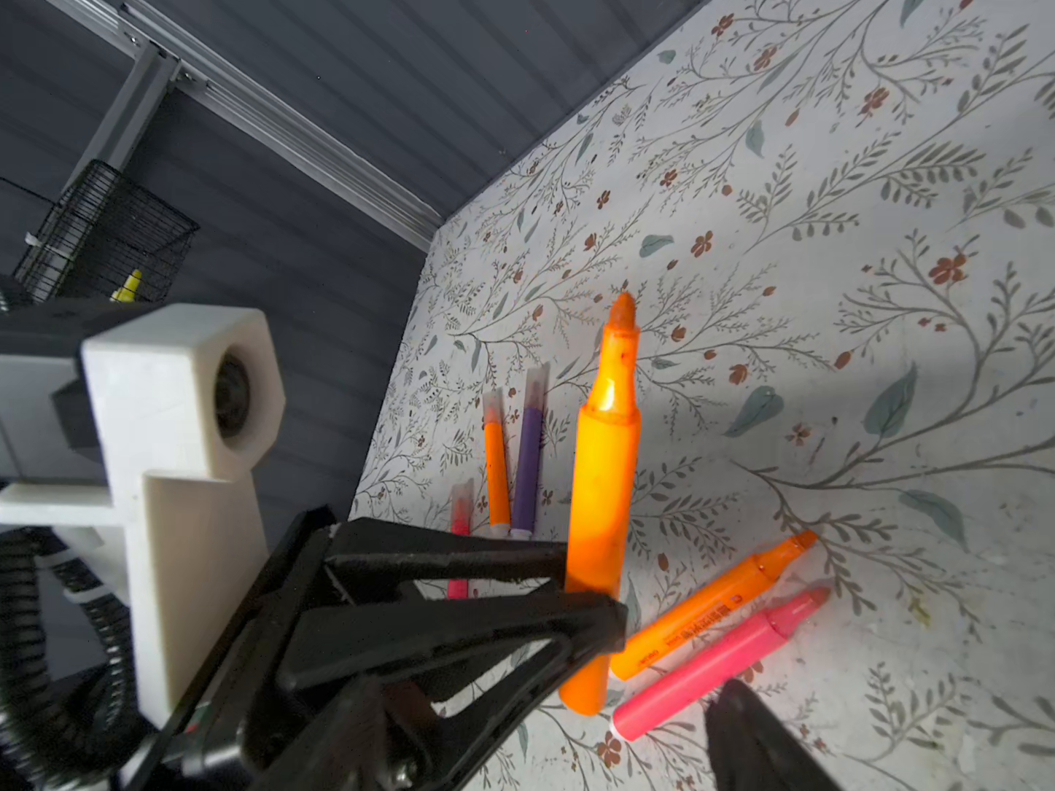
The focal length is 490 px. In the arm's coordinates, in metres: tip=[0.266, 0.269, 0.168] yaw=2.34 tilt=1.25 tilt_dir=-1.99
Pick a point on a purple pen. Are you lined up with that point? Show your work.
Purple pen: pixel (536, 390)
Going straight down, the gripper lands at: (850, 744)
Offset right in the picture ≈ -0.157 m
Offset up in the picture ≈ 0.241 m
Picture right, in the arm's axes = (cos(yaw), sin(yaw)) = (cos(2.34), sin(2.34)) = (-0.696, 0.718)
Picture up, in the arm's axes = (-sin(yaw), cos(yaw)) = (-0.718, -0.696)
Move = offset right × picture right + offset up × picture up = -0.157 × (-0.696, 0.718) + 0.241 × (-0.718, -0.696) = (-0.064, -0.280) m
Goal = tip + move = (0.266, 0.269) + (-0.064, -0.280) = (0.202, -0.011) m
Distance to move = √((-0.064)² + (-0.280)²) = 0.287 m
Lined up (within 0.02 m)? 0.287 ≥ 0.02, so no
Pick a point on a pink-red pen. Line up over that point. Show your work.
Pink-red pen: pixel (769, 627)
Going straight down, the gripper lands at: (850, 744)
Offset right in the picture ≈ -0.014 m
Offset up in the picture ≈ 0.040 m
Picture right, in the arm's axes = (cos(yaw), sin(yaw)) = (cos(2.34), sin(2.34)) = (-0.696, 0.718)
Picture up, in the arm's axes = (-sin(yaw), cos(yaw)) = (-0.718, -0.696)
Move = offset right × picture right + offset up × picture up = -0.014 × (-0.696, 0.718) + 0.040 × (-0.718, -0.696) = (-0.019, -0.038) m
Goal = tip + move = (0.266, 0.269) + (-0.019, -0.038) = (0.247, 0.231) m
Distance to move = √((-0.019)² + (-0.038)²) = 0.042 m
Lined up before the move (within 0.02 m)? 0.042 ≥ 0.02, so no
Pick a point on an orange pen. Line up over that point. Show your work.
Orange pen: pixel (608, 421)
Going straight down, the gripper lands at: (850, 744)
Offset right in the picture ≈ 0.022 m, ignoring height (the point only appears left of the landing spot because of the viewpoint)
Offset up in the picture ≈ 0.053 m
Picture right, in the arm's axes = (cos(yaw), sin(yaw)) = (cos(2.34), sin(2.34)) = (-0.696, 0.718)
Picture up, in the arm's axes = (-sin(yaw), cos(yaw)) = (-0.718, -0.696)
Move = offset right × picture right + offset up × picture up = 0.022 × (-0.696, 0.718) + 0.053 × (-0.718, -0.696) = (-0.053, -0.021) m
Goal = tip + move = (0.266, 0.269) + (-0.053, -0.021) = (0.213, 0.248) m
Distance to move = √((-0.053)² + (-0.021)²) = 0.057 m
Lined up before the move (within 0.02 m)? 0.057 ≥ 0.02, so no
